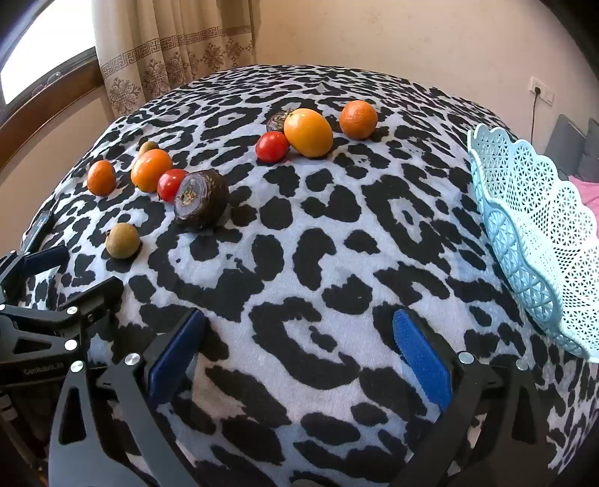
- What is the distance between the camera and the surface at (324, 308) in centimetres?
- Roughly 11.3 cm
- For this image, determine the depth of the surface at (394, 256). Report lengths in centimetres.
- Roughly 12.8 cm
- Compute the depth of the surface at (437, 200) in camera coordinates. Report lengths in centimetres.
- Roughly 15.3 cm
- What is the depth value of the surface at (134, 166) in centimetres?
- Roughly 16.0 cm
